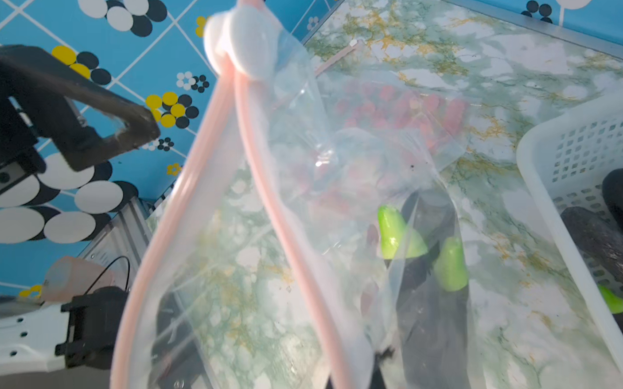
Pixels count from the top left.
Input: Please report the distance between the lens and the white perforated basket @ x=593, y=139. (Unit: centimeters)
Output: 28.6cm.
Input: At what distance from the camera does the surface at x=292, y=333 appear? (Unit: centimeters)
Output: 43.1cm.
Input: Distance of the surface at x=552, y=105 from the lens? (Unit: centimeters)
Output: 37.6cm.
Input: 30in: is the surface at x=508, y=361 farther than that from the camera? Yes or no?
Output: No.
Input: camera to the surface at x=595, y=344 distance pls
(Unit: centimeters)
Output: 28.1cm.
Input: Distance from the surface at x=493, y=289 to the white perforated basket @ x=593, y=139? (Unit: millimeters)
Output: 190mm.
